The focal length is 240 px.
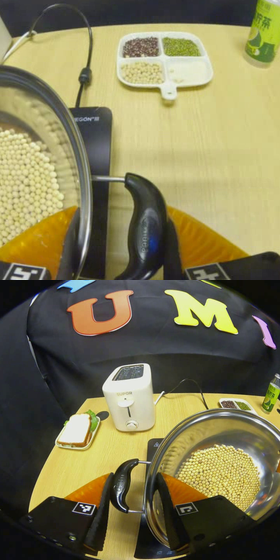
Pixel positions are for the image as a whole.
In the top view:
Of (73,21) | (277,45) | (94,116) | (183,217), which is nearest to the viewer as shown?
(183,217)

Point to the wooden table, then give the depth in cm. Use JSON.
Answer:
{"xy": [263, 142], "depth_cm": 29.3}

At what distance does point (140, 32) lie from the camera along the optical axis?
1.428ft

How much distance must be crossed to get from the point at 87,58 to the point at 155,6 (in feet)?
0.87

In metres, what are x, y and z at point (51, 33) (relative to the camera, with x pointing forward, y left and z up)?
(0.452, 0.201, 0.277)

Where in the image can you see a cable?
(86, 77)

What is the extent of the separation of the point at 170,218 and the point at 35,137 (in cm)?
15.1

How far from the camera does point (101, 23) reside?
0.52m

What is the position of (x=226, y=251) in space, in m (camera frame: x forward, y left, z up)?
(0.088, -0.040, -0.057)

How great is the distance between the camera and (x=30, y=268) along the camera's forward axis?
0.219ft

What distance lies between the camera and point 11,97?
187mm

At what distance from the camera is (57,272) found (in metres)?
0.07

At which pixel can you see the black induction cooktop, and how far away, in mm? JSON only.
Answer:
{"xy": [94, 142], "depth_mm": 237}

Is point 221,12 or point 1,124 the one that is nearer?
point 1,124

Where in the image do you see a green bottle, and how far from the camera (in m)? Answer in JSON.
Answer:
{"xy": [267, 20], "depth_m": 0.284}

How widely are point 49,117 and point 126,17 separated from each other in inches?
18.63

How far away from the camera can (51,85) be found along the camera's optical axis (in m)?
0.35

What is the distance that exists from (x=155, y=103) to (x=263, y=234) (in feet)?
0.83

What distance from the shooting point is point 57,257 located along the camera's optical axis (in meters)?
0.08

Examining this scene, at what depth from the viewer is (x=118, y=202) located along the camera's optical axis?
0.769 feet

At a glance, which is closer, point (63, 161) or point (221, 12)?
point (63, 161)
